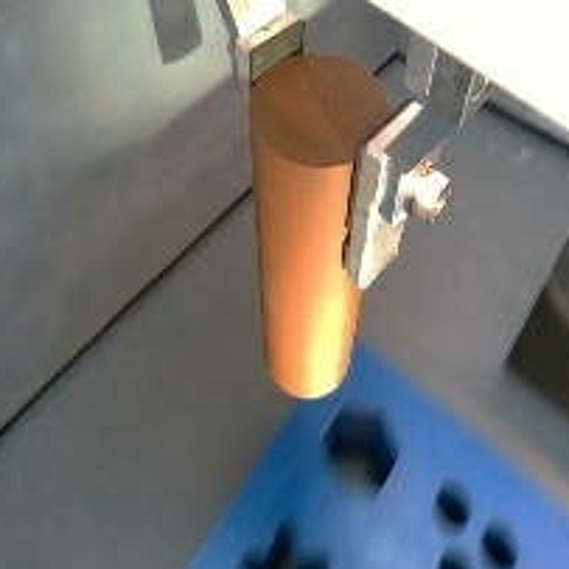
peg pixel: <304, 242>
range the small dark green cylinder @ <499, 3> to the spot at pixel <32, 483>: Not found
